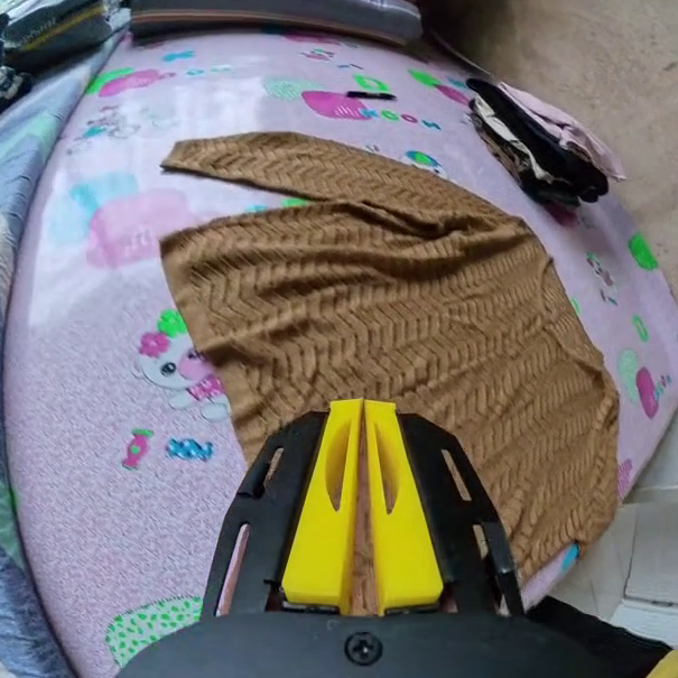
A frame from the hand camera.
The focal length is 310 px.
Q1. Camera-to-point 525,149 range?
A: 59 cm
B: 111 cm
A1. A

Q2. camera to point 182,186 distance pls
A: 41 cm
B: 79 cm
A2. A

Q3. Depth reading at point 317,126?
A: 28 cm
B: 53 cm
A3. B

